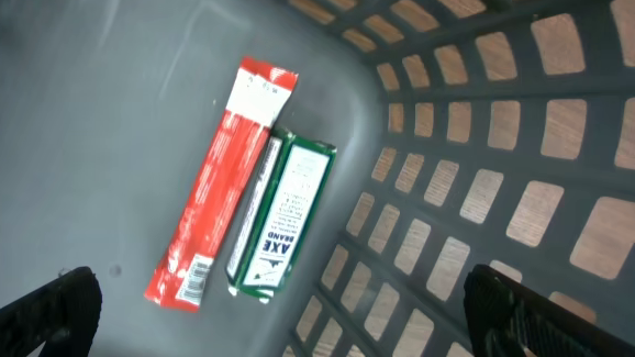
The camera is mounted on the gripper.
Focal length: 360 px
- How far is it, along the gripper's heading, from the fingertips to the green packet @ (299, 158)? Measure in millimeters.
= 106
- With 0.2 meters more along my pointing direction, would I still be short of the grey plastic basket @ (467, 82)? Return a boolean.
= False
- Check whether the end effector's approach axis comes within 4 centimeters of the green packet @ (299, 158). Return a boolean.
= True
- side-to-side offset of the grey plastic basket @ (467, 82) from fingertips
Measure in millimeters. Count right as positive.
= +86
